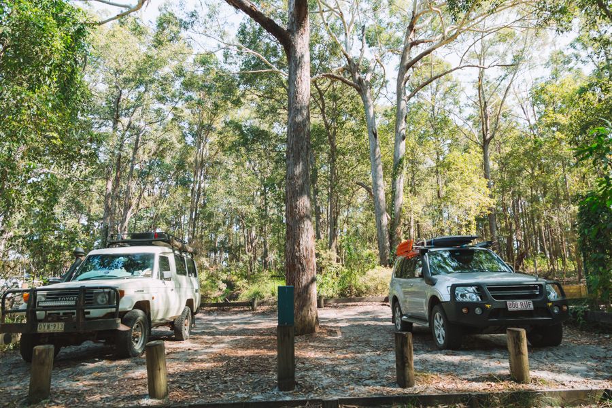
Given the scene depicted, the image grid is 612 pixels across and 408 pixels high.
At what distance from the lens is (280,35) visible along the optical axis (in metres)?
9.38

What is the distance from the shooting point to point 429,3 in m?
18.9

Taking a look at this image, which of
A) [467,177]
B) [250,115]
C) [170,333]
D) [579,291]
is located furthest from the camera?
[250,115]

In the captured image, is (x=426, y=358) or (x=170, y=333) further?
(x=170, y=333)

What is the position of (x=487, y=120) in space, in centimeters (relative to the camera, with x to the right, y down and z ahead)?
(1429, -660, 2947)

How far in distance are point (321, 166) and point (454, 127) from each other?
12.7 meters

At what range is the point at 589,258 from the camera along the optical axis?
25.2ft

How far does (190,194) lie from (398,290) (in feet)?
129

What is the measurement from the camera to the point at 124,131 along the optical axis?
1049 inches

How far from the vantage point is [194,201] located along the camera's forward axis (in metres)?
33.7

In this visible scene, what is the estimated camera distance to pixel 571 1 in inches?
500

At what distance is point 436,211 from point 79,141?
63.7 ft

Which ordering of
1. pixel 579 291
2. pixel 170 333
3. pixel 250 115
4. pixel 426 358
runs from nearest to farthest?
pixel 426 358, pixel 170 333, pixel 579 291, pixel 250 115

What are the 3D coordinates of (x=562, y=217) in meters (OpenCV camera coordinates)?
(20.41, 1.11, 29.91)

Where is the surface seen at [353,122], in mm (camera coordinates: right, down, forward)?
(4031, -6833, 31547)

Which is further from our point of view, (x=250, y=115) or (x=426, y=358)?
(x=250, y=115)

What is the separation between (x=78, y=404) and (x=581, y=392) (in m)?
5.51

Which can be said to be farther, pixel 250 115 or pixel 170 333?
pixel 250 115

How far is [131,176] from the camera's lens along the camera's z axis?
29.3m

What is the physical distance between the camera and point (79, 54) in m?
10.2

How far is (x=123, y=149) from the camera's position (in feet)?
89.2

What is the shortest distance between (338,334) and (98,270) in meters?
5.31

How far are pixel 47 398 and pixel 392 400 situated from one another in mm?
3938
